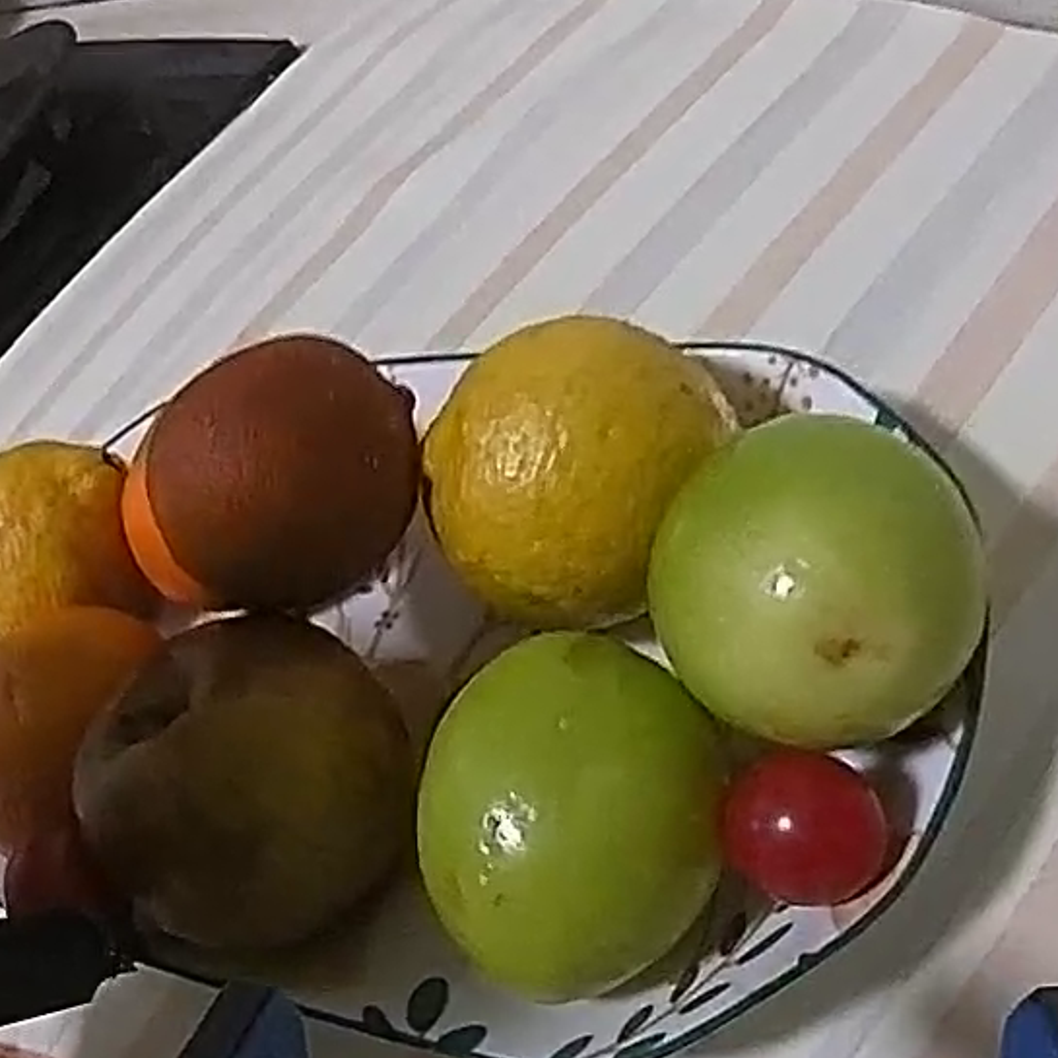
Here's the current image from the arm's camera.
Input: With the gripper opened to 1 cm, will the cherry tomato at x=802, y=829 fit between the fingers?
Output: No.
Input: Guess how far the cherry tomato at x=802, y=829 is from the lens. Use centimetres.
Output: Around 18.5 cm.
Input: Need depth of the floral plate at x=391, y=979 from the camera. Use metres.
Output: Around 0.221 m.
